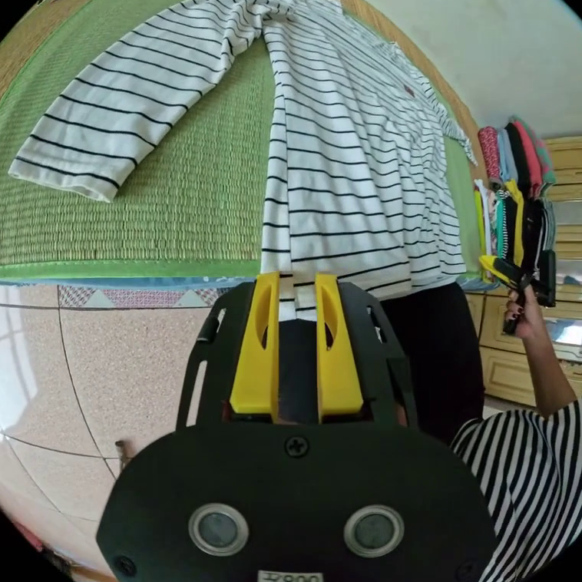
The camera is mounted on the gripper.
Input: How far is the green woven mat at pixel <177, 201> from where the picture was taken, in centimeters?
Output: 18.5 cm
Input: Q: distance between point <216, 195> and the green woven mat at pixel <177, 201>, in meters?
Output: 0.040 m
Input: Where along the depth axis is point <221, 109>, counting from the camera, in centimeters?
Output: 19.8 cm
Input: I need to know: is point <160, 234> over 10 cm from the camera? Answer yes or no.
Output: yes
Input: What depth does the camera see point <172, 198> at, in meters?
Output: 0.182 m
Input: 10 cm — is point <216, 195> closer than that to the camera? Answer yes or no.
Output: no
